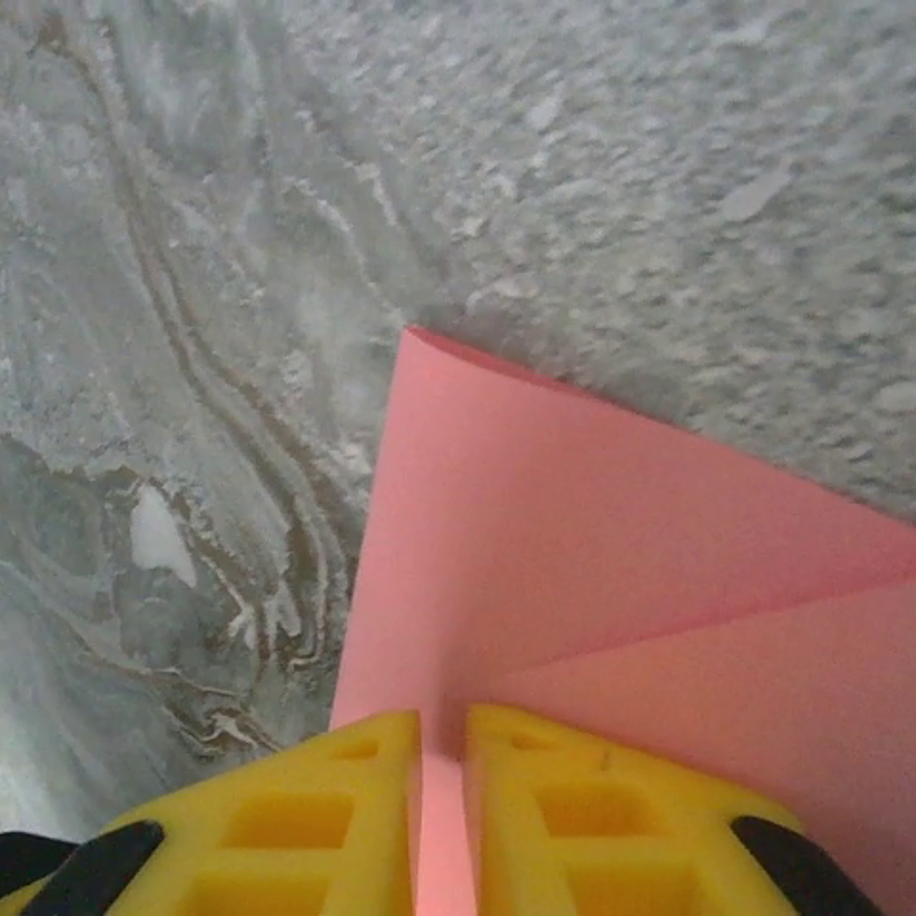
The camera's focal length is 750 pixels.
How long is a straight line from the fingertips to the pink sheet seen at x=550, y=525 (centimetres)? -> 3.4
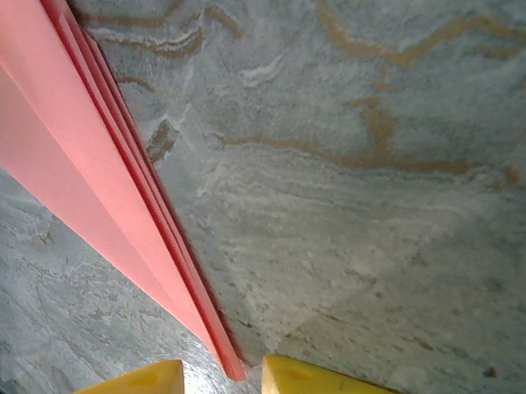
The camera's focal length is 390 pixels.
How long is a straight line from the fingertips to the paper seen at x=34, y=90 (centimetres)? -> 9.3
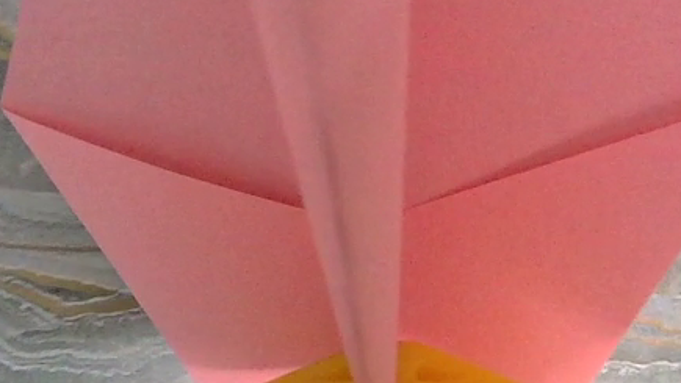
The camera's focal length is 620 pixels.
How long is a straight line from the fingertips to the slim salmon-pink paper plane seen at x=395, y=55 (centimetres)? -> 4.8
